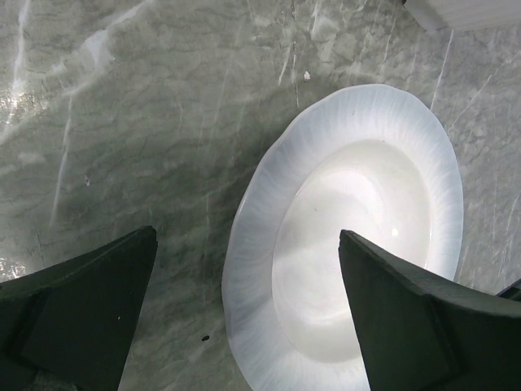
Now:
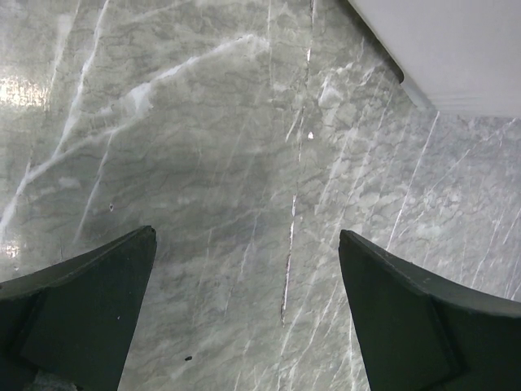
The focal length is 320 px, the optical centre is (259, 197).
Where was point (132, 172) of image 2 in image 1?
[104, 138]
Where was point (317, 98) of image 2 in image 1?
[309, 31]
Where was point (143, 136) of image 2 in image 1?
[110, 94]
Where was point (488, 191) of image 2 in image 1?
[516, 121]
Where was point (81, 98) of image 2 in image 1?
[26, 56]
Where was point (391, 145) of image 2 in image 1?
[401, 78]
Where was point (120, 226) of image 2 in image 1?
[102, 202]
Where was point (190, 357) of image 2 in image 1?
[207, 336]
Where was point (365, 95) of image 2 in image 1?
[365, 22]
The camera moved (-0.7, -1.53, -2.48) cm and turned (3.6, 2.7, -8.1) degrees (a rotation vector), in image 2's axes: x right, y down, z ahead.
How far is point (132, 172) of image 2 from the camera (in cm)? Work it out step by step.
Match in image 1: (104, 138)
Lens distortion: small
Corrected for the turn = (104, 138) rotated by (-3.6, -2.7, 8.1) degrees = (96, 135)
Shift in y = 135 − 172 = -37 px
Pixels from centre = 135 − 197 = -62 px
Depth = (focal length × move down − pixels from centre × move ahead) ÷ shift = (320 × (-1.53) − (-62) × (-2.48)) ÷ (-37) = (-489.6 − 153.76) ÷ (-37) = -643.36 ÷ (-37) = 17.4 cm
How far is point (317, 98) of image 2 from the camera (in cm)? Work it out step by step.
Match in image 1: (309, 31)
Lens distortion: small
Corrected for the turn = (309, 31) rotated by (-3.6, -2.7, 8.1) degrees = (313, 64)
Shift in y = 64 − 98 = -34 px
Pixels from centre = 64 − 197 = -133 px
Depth = (focal length × move down − pixels from centre × move ahead) ÷ shift = (320 × (-1.53) − (-133) × (-2.48)) ÷ (-34) = (-489.6 − 329.84) ÷ (-34) = -819.44 ÷ (-34) = 24.1 cm
